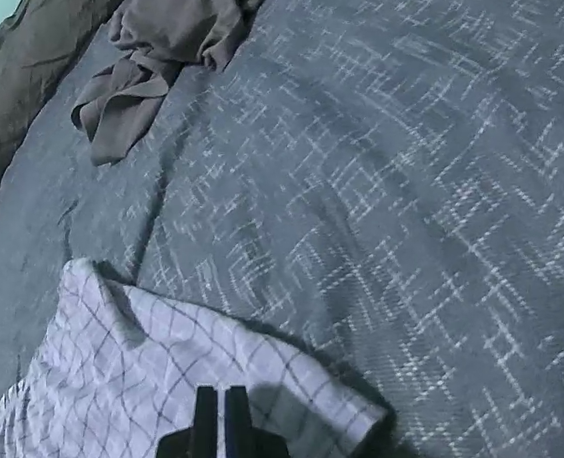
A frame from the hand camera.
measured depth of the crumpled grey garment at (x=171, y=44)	25.0 centimetres
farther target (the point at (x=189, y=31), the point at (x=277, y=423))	the point at (x=189, y=31)
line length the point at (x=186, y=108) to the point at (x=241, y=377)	18.5 centimetres
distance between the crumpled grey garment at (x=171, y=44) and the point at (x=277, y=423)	23.8 centimetres
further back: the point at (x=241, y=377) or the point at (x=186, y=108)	the point at (x=186, y=108)
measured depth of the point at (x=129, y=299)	20.4 centimetres
